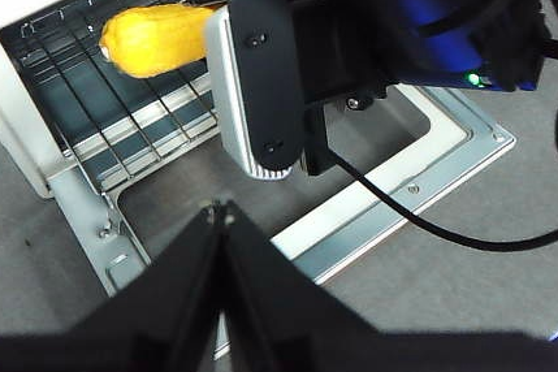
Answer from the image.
how much do i slide the jaws over and up or down so they're lined up on the corn
(in mm)
Answer:
left: 33 mm, up: 3 mm
Range to the corn? (in mm)
Answer:
267 mm
